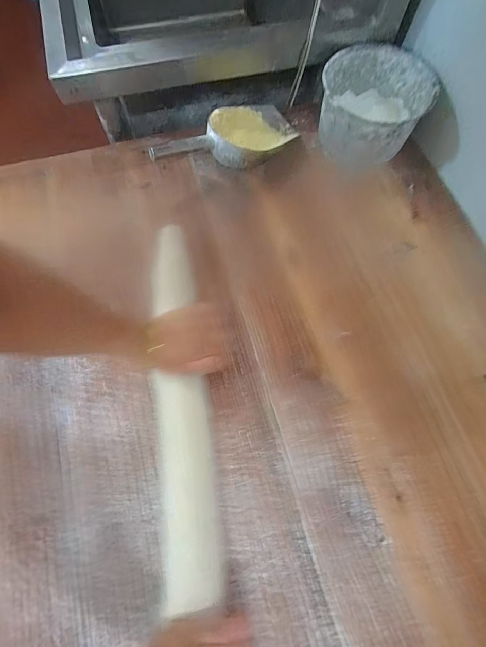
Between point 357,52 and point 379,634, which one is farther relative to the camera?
point 357,52

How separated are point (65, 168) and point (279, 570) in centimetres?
74.0

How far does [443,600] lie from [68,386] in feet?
1.804

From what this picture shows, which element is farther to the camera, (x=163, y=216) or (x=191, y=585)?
(x=163, y=216)

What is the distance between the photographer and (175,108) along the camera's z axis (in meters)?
0.689

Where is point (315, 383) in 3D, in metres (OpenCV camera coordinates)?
(0.106, 0.088, 0.482)

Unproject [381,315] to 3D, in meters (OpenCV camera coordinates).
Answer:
(0.219, -0.013, 0.525)

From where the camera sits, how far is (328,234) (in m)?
0.559

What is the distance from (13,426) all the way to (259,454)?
1.114ft

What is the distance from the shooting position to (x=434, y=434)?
0.464m

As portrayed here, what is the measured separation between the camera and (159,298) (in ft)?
1.651

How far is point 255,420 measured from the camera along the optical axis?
465 mm

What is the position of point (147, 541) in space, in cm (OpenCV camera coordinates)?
(-11.8, 27.0, 41.1)

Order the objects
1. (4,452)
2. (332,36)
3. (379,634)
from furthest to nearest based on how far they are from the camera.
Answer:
(332,36), (4,452), (379,634)

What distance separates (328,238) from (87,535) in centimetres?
54.7

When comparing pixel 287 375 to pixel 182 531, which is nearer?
pixel 182 531

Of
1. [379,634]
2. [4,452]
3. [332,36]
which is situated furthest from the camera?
[332,36]

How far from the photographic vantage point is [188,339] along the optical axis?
42.1cm

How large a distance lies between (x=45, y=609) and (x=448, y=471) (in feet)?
1.726

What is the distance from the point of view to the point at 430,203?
597 millimetres

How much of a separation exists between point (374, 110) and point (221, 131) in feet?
1.025

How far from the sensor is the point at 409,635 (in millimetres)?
384

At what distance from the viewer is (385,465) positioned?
0.450 meters
